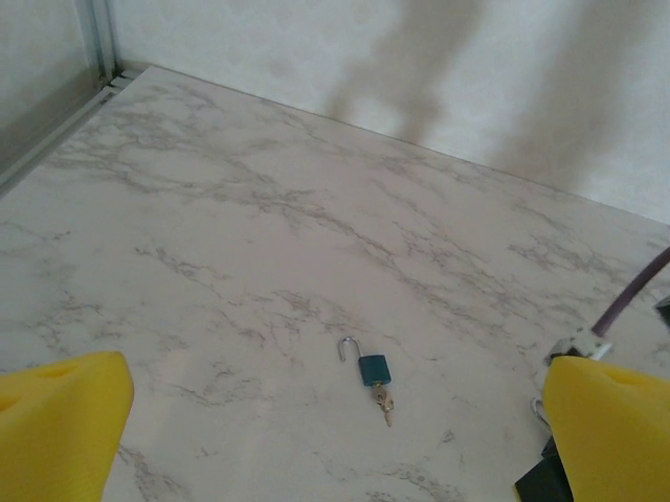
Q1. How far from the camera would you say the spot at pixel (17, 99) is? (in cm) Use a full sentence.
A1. The spot at pixel (17, 99) is at a depth of 47 centimeters.

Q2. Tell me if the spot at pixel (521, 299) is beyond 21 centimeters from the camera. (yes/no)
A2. Yes.

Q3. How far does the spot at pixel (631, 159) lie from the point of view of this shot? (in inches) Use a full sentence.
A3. The spot at pixel (631, 159) sits 23 inches from the camera.

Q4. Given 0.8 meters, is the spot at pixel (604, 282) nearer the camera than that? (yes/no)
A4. Yes.

